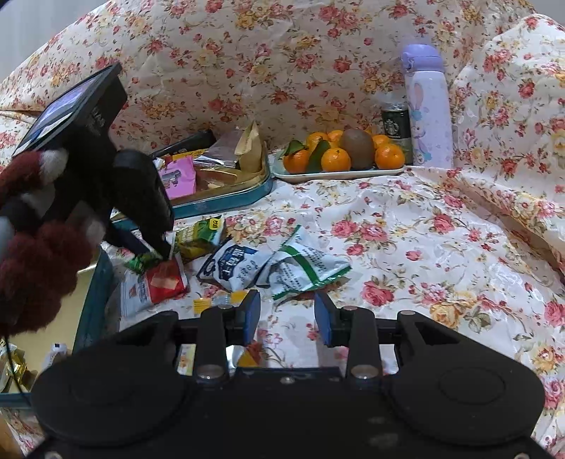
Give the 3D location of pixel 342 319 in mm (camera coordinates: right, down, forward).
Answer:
(20, 34, 97)

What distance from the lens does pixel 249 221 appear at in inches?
11.59

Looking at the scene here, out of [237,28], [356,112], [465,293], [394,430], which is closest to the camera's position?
[394,430]

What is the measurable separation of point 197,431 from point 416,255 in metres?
0.231

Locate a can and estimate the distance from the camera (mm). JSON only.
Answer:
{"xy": [396, 123], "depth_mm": 363}

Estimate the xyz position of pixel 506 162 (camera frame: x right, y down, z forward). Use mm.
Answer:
(268, -85, 235)

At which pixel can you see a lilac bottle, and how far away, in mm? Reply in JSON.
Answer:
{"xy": [427, 109], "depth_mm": 298}

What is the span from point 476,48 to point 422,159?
8.68 inches

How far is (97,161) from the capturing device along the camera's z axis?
133 millimetres

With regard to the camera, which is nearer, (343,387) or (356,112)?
(343,387)

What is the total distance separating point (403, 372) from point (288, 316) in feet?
0.487

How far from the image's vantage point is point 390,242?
0.799 feet

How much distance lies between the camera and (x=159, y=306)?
218 millimetres

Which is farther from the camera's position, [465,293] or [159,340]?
[465,293]

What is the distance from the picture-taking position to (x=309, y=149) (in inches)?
14.50

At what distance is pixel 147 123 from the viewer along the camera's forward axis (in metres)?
0.412

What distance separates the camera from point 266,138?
18.12 inches

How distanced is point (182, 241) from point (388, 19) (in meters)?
0.416

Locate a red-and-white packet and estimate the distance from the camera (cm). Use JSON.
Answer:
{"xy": [158, 282], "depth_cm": 23.2}

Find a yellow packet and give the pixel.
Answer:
(218,302)

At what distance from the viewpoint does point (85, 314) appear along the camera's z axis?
0.175 metres
